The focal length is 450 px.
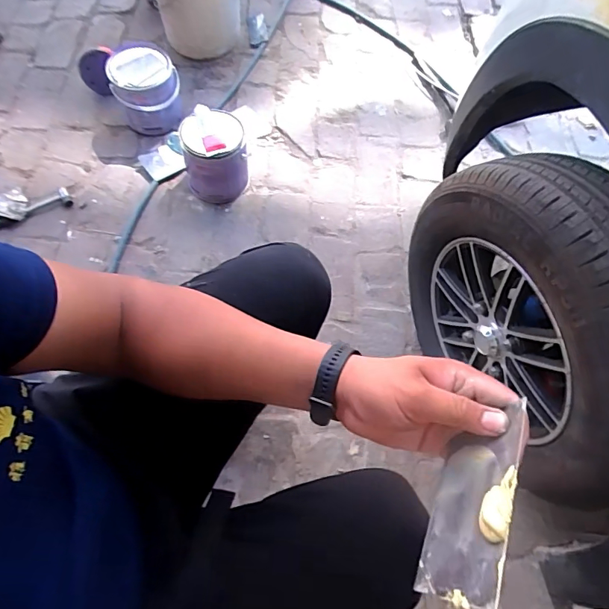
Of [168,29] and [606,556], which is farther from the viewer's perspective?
[168,29]

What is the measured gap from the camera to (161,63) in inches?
45.49

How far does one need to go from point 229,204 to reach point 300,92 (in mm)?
463

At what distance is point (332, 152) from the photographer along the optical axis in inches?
49.83

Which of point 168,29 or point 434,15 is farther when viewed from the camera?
point 434,15

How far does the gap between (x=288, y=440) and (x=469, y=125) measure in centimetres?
69.0

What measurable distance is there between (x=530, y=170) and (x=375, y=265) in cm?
54.6

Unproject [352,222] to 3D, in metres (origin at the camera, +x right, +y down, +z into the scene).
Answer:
(0.126, -0.215, 1.168)

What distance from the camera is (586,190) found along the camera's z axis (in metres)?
0.55

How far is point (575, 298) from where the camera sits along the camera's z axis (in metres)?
0.52

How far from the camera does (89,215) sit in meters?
1.11

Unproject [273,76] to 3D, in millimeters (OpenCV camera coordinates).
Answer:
(-95, -697, 1369)

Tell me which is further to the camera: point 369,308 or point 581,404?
point 369,308

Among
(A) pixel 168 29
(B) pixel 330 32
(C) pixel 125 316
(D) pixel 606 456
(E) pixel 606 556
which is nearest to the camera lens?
(C) pixel 125 316

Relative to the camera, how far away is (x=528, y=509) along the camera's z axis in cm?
87.7

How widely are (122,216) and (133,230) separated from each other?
1.94 inches

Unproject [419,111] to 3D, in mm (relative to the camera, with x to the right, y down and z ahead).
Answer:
(349, -583, 1355)

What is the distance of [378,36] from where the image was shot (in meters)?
1.48

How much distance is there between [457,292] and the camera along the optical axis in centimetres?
81.1

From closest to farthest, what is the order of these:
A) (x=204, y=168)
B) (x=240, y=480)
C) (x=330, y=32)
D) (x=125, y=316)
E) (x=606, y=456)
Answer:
(x=125, y=316), (x=606, y=456), (x=240, y=480), (x=204, y=168), (x=330, y=32)

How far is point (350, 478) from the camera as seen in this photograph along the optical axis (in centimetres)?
55.4

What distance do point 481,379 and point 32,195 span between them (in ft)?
3.88

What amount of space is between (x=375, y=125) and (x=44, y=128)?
0.93 m
